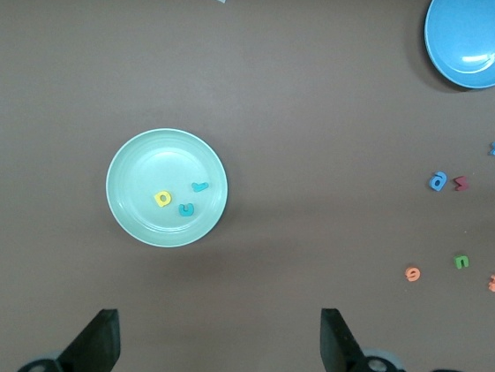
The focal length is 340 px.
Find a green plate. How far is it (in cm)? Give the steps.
Pixel: (166, 187)
Edge pixels: (106, 187), (228, 187)
Span in the image = 228 - 106 = 122 px
Actual span ~ 19.9 cm
Distance = focal length * actual span / span in the image = 340 * 19.9 / 122 = 55.5 cm
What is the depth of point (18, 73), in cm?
54.7
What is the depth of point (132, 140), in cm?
54.8
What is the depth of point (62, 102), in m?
0.558
